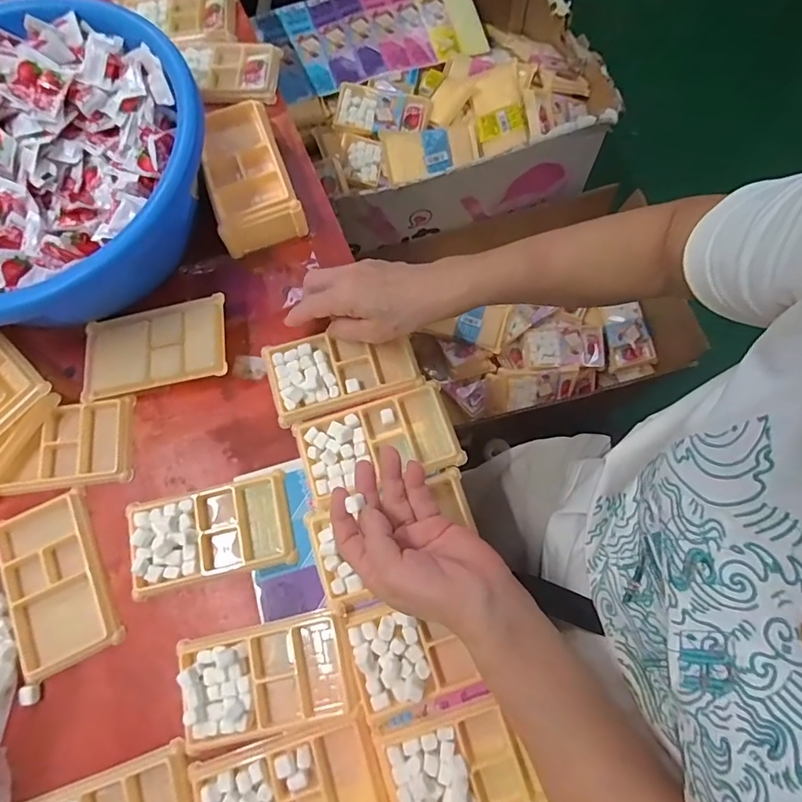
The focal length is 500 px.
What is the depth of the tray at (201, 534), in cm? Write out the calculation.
Opposite edges: (129, 552), (289, 515)
True size ≈ 14.0 cm
Apparent size = √((289 − 129)² + (552 − 515)²) = 164 px
Distance = focal length × true size / apparent size = 500 × 14.0 / 164 = 42.7 cm
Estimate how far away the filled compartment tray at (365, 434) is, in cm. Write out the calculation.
Opposite edges: (304, 468), (450, 422)
True size ≈ 13.7 cm
Apparent size = √((450 − 304)² + (468 − 422)²) = 153 px
Distance = focal length × true size / apparent size = 500 × 13.7 / 153 = 44.8 cm
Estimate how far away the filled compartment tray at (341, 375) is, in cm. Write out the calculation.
Opposite edges: (270, 389), (414, 352)
True size ≈ 13.8 cm
Apparent size = √((414 − 270)² + (389 − 352)²) = 149 px
Distance = focal length × true size / apparent size = 500 × 13.8 / 149 = 46.3 cm
